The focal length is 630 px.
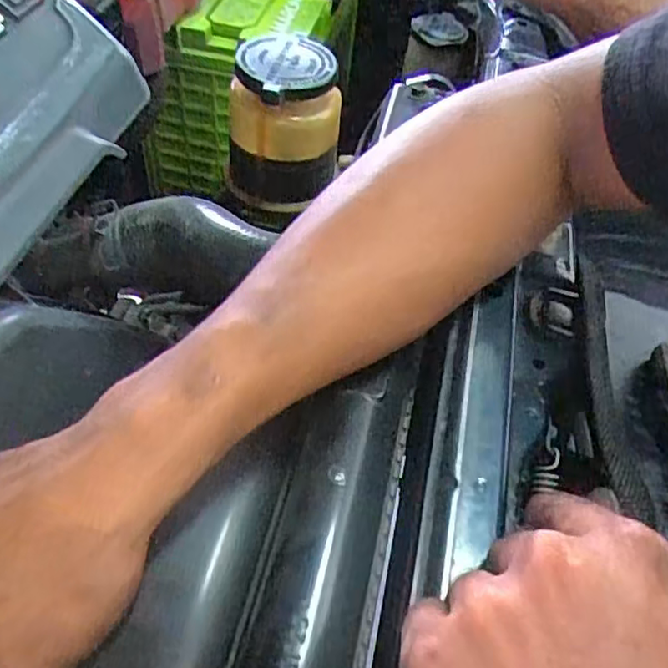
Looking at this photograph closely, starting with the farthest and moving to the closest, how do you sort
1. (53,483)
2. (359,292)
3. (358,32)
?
1. (358,32)
2. (359,292)
3. (53,483)

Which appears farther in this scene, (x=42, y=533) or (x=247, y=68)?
(x=247, y=68)

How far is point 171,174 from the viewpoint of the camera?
631 mm

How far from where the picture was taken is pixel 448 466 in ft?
0.823

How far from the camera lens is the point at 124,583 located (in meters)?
0.229

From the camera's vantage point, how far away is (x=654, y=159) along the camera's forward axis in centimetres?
27.4

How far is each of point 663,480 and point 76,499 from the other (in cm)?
22.0

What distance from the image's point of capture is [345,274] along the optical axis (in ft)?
0.861

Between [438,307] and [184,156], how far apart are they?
1.372ft

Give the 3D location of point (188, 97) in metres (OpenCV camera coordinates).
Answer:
(-0.131, -0.213, 0.563)

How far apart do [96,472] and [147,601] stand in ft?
0.212

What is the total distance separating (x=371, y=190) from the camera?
0.272 m

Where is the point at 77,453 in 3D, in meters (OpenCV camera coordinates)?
(-0.096, 0.045, 0.234)

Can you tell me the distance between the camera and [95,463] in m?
0.229

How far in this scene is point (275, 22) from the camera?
1.796 feet

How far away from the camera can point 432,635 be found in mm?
164

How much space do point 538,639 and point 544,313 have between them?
0.688ft

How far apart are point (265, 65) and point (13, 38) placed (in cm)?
14.1

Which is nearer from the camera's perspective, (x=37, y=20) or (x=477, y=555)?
(x=477, y=555)

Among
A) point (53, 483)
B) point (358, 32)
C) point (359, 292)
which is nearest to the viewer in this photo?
point (53, 483)

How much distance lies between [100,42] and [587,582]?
38.8 centimetres

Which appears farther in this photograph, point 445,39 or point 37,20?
point 445,39

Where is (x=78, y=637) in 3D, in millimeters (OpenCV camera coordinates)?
(-90, 107, 221)
